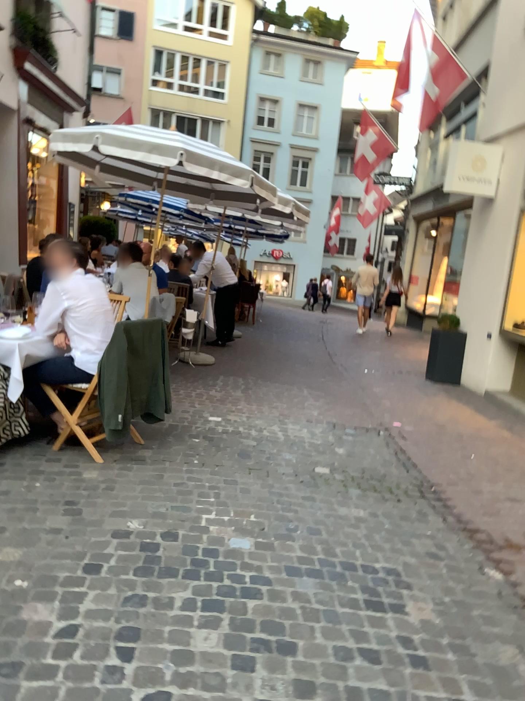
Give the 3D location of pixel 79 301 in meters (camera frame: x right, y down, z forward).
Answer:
(-1.16, -0.26, 3.73)

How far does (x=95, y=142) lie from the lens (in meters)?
4.36

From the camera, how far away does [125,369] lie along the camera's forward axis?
12.1ft

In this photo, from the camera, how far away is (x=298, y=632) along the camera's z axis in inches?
85.6

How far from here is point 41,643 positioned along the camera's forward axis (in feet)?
6.41

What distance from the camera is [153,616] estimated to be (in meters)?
2.15

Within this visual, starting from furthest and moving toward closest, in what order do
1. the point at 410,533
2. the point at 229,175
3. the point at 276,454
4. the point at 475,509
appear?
the point at 229,175, the point at 276,454, the point at 475,509, the point at 410,533

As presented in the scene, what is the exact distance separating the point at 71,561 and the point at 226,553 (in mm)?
677

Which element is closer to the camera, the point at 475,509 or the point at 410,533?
the point at 410,533

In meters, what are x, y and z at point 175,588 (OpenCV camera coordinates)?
(-0.35, 0.98, 2.33)

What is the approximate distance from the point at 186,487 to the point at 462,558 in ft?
5.00

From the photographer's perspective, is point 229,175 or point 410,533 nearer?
point 410,533

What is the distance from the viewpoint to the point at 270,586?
2.45m

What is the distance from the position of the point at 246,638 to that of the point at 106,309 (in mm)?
2379

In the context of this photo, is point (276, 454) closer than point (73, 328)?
No

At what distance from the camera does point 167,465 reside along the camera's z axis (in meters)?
3.62

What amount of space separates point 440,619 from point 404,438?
8.62 feet

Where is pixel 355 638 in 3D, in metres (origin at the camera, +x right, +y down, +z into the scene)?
(0.35, 1.10, 2.19)

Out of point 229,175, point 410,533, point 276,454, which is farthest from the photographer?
point 229,175

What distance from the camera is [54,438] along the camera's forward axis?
3.77 meters

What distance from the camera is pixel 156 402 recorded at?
4.03m

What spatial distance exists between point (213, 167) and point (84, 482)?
8.14 feet

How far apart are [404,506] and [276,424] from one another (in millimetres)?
1531
